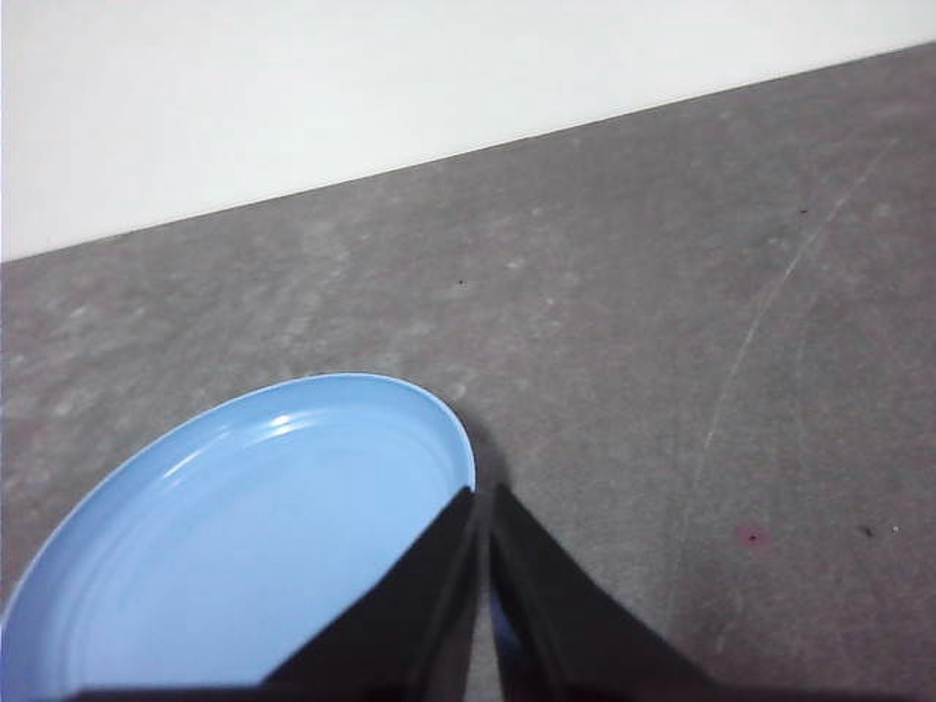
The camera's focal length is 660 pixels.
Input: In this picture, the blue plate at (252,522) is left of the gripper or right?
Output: Easy: left.
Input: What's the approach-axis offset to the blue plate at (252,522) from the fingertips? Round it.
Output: The blue plate at (252,522) is 16 centimetres ahead.
